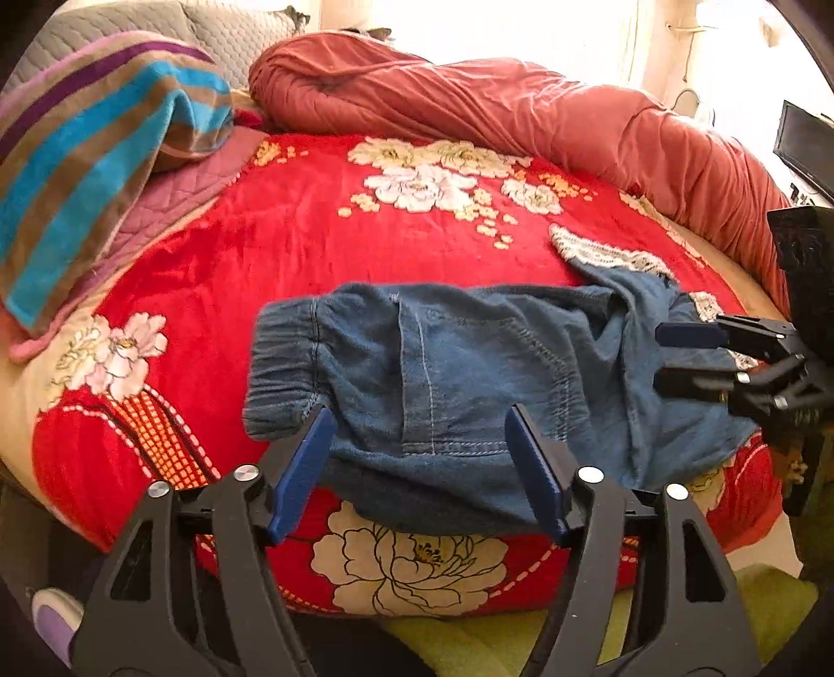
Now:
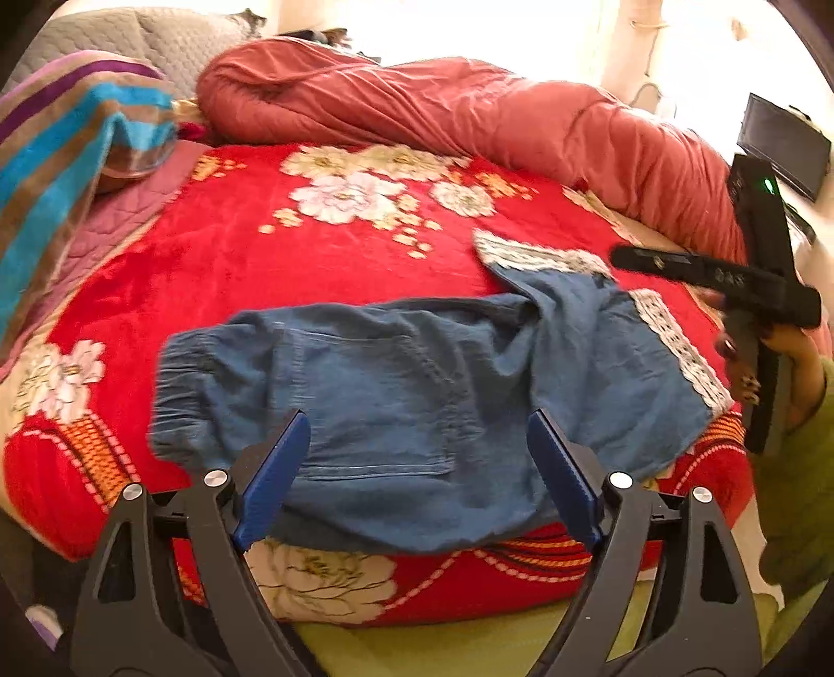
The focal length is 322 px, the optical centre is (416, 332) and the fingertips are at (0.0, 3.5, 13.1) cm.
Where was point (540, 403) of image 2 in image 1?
[631, 387]
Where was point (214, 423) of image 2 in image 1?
[332, 398]
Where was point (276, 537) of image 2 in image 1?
[384, 524]
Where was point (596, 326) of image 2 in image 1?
[668, 321]
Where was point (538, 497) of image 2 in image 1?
[640, 473]
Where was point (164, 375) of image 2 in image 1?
[262, 344]
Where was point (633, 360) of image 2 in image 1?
[698, 357]
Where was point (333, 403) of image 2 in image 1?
[456, 379]
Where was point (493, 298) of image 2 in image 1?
[582, 288]
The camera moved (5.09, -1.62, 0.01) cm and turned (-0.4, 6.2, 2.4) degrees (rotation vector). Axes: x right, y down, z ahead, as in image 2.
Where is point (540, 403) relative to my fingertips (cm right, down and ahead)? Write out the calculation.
Same point in image 1: (631, 387)
Lens distortion: too large to triangulate
Depth by eye: about 20.9 cm
Right of the camera: about 8.6 cm
Down from the camera: about 4.9 cm
Offset = (right, down, depth) - fingertips = (8.6, 4.9, 20.9) - (0.0, 3.5, 13.1) = (8.6, 1.4, 7.8) cm
Between the fingers? no
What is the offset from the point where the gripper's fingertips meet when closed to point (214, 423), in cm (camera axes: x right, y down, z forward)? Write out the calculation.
Same point in image 1: (332, 398)
Lens distortion: too large to triangulate
Depth by eye: about 13.3 cm
Right of the camera: about -10.1 cm
Down from the camera: about 4.6 cm
Offset = (right, down, depth) - fingertips = (-10.1, 4.6, 13.3) - (0.0, 3.5, 13.1) = (-10.1, 1.1, 0.2) cm
Between the fingers? no
